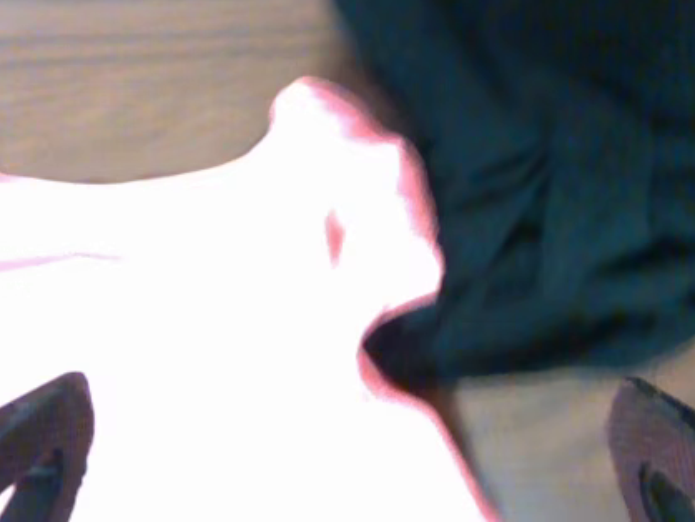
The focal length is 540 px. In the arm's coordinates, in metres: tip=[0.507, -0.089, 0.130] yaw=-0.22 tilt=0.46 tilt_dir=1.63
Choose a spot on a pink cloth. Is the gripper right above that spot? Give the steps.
Pink cloth: at (198, 286)
Spot straight below the gripper: (394, 308)
Gap right in the image ≈ -0.088 m
Gap up in the image ≈ 0.006 m
Image right, in the arm's axes = (cos(yaw), sin(yaw)) = (cos(-0.22), sin(-0.22)) = (0.976, -0.218)
Image up, in the arm's axes = (-sin(yaw), cos(yaw)) = (0.218, 0.976)
Move = gap right × image right + gap up × image up = -0.088 × (0.976, -0.218) + 0.006 × (0.218, 0.976) = (-0.085, 0.025) m
New position = tip + move = (0.507, -0.089) + (-0.085, 0.025) = (0.422, -0.064) m
Distance to move = √((-0.085)² + 0.025²) = 0.089 m
Lined up (within 0.02 m)? 0.089 ≥ 0.02, so no
